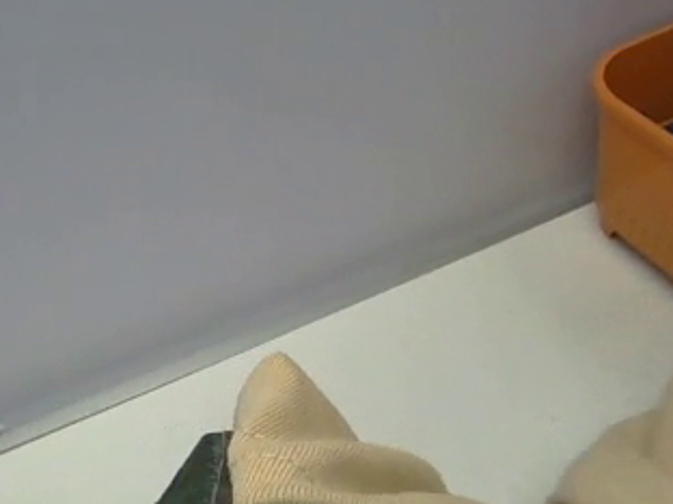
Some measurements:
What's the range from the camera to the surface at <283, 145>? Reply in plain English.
The range from the camera to the surface at <283, 145> is 29.7in.
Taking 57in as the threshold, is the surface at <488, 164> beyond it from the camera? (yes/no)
No.
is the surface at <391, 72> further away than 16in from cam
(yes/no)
Yes.
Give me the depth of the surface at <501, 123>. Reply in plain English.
The photo places the surface at <501, 123> at a depth of 33.9in.
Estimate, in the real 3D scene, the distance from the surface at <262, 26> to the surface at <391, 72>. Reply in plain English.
A string stretched from the surface at <262, 26> to the surface at <391, 72> would measure 5.3in.
